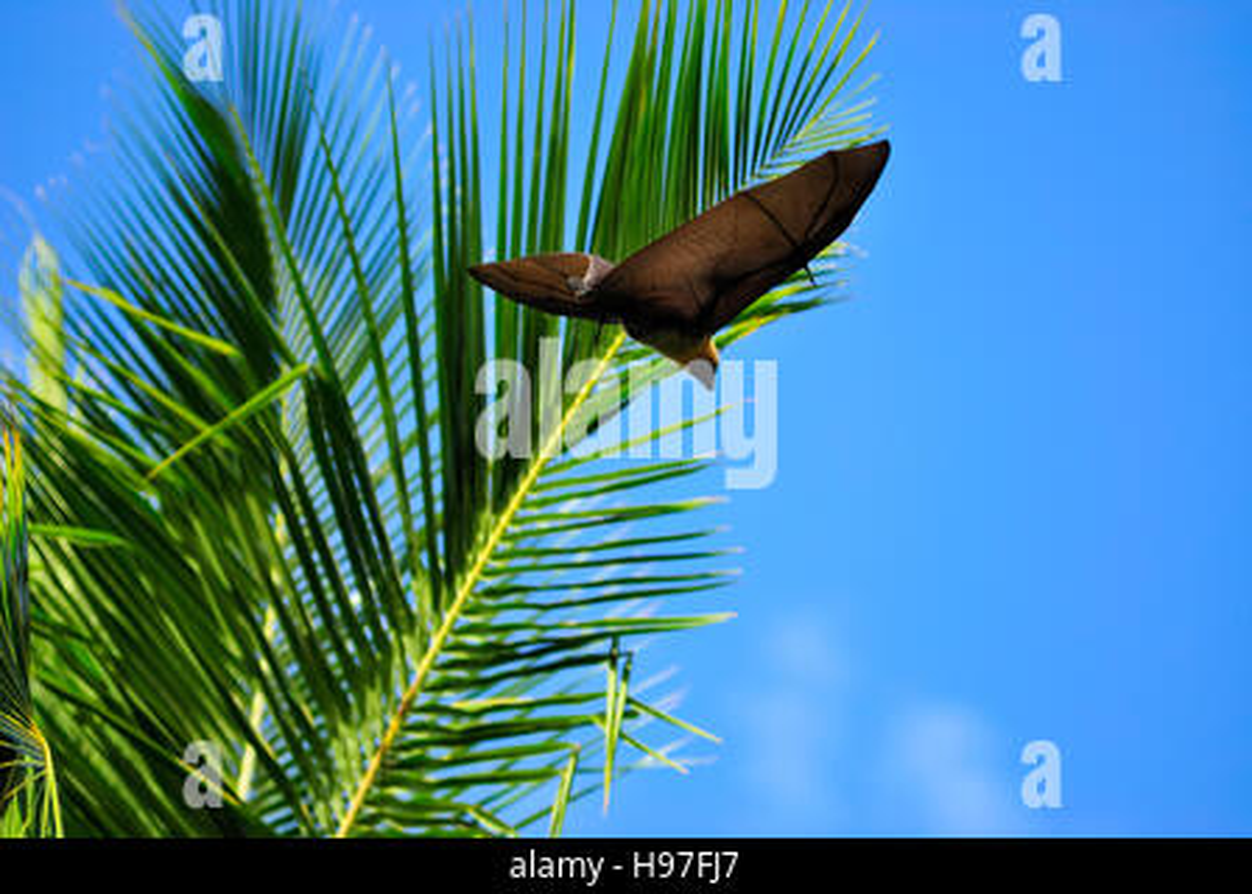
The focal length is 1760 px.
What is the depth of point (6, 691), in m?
3.613
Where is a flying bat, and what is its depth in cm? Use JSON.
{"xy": [705, 258], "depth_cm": 327.6}
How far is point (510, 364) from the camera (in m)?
4.569
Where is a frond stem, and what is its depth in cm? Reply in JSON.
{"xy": [465, 596], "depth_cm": 468.2}
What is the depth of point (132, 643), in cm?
439.4
